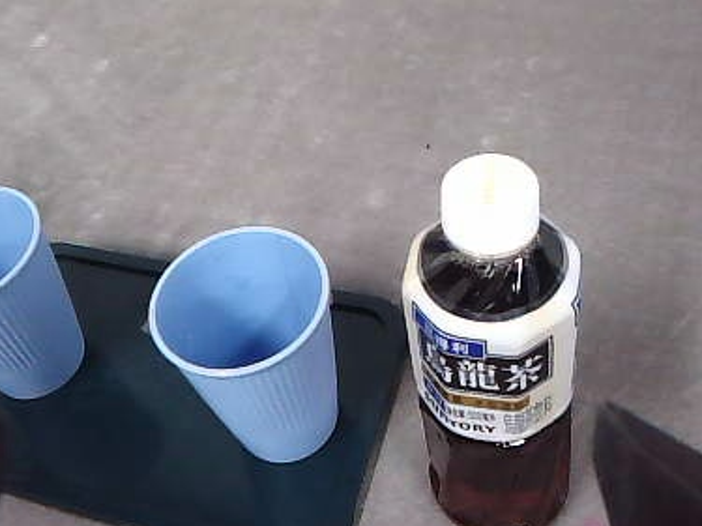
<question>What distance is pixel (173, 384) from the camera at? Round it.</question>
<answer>It's roughly 19 inches from the lens.</answer>
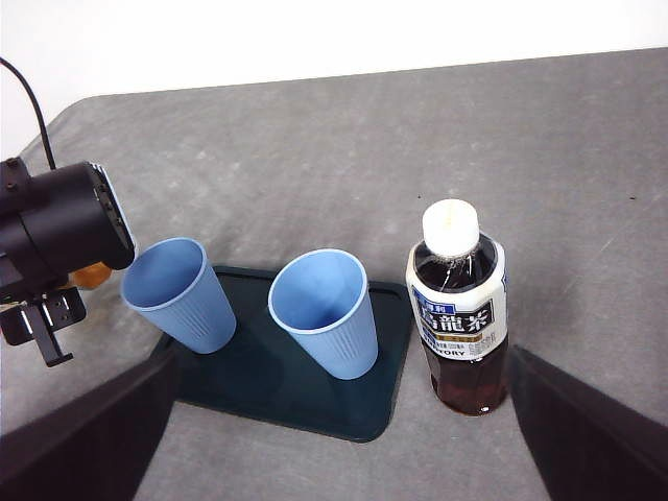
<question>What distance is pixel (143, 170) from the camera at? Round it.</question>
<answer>It's roughly 29 inches from the lens.</answer>
